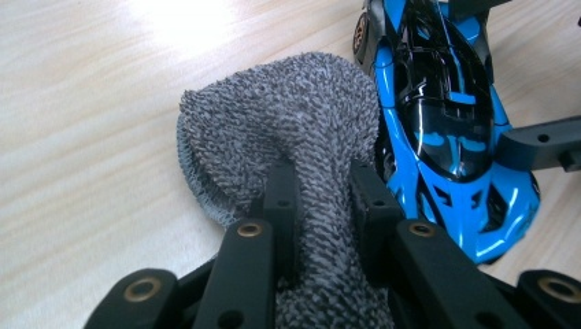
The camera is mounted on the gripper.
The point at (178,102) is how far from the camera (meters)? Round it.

The camera is 0.14 m from the point at (178,102).

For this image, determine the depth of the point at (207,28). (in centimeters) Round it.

Maybe 17 cm.

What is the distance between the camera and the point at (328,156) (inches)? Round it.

The point at (328,156) sits about 3 in away.

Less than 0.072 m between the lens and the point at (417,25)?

nope

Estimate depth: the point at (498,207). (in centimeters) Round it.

I'd estimate 11 cm.

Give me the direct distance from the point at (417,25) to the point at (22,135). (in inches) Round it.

~7 in

